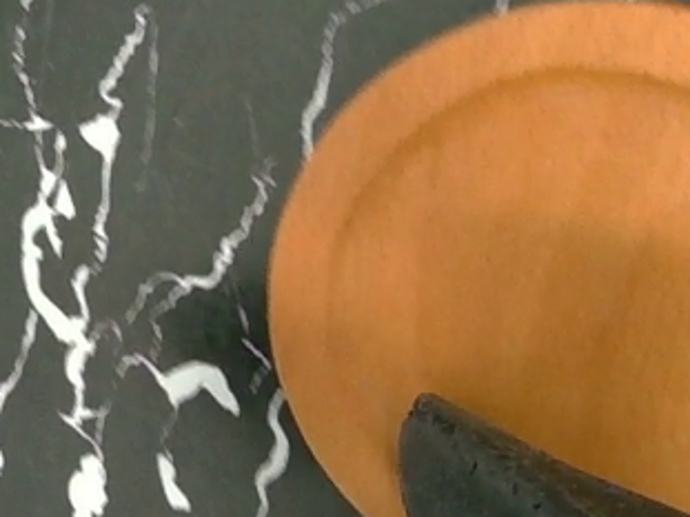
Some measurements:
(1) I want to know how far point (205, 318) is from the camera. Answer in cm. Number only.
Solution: 17.4
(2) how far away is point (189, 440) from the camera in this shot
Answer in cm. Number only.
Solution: 17.7
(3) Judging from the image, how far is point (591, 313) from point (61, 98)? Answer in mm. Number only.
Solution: 101
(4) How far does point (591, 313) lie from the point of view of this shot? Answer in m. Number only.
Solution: 0.148
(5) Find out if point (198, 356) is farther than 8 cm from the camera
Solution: yes
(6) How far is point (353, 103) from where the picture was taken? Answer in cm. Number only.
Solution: 15.5
